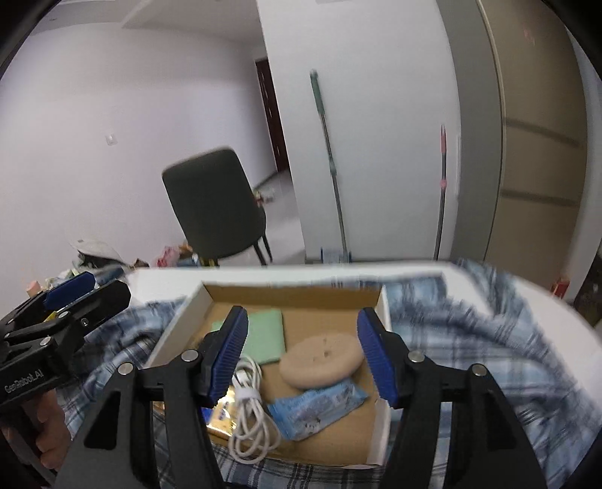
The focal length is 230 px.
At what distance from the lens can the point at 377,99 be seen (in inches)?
35.96

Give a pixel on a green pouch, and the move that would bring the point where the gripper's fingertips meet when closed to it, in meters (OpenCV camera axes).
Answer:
(265, 337), offset (-0.040, 0.062, 0.122)

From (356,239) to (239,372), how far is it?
1.281 meters

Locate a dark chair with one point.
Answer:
(215, 202)

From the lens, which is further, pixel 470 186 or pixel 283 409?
pixel 470 186

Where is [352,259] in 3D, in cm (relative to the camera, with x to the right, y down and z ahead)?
(34.4, 5.3, 148.9)

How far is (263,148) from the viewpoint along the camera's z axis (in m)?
3.543

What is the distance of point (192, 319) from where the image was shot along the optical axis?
0.275 metres

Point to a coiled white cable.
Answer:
[250,417]

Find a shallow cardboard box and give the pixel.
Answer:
[380,395]

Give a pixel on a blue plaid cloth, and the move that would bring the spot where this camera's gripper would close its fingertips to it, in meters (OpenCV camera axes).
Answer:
(470, 361), offset (0.160, 0.067, 0.026)

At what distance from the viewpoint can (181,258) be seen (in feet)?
5.698

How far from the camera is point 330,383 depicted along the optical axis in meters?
0.166

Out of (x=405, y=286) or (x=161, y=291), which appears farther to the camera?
(x=161, y=291)

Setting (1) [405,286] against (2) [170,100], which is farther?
(2) [170,100]

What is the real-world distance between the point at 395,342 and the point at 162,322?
0.989 ft

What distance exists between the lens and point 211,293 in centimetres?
31.1

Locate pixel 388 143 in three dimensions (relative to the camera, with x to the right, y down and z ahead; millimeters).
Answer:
(452, -550, 1024)

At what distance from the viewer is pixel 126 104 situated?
1.193 m

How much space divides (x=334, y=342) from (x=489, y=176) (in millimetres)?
890

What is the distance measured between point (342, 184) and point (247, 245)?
2.000 ft

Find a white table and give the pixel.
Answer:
(554,320)

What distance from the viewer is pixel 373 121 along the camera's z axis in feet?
3.232
